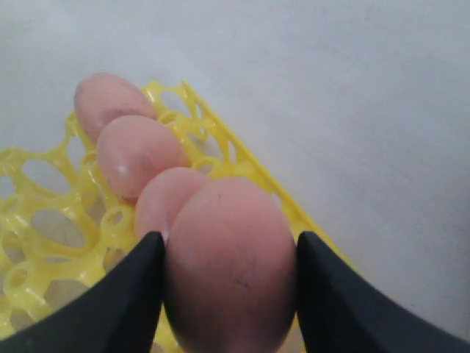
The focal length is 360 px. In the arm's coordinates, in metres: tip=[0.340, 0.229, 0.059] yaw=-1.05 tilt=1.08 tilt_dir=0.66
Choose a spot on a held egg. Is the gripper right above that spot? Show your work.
Held egg: at (231, 272)
Going straight down, the gripper lands at: (232, 257)
Offset right in the image ≈ 0.005 m
Offset up in the image ≈ -0.015 m
Image right, in the arm's axes = (cos(yaw), sin(yaw)) = (cos(-1.05), sin(-1.05)) = (0.498, -0.867)
Image up, in the arm's axes = (-sin(yaw), cos(yaw)) = (0.867, 0.498)
Move = offset right * image right + offset up * image up = 0.005 * (0.498, -0.867) + (-0.015) * (0.867, 0.498) = (-0.011, -0.012) m
Target = tip + move = (0.340, 0.229) + (-0.011, -0.012) = (0.329, 0.217) m
Distance to move = sqrt((-0.011)^2 + (-0.012)^2) = 0.016 m
Lined up (within 0.02 m)? 0.016 < 0.02, so yes
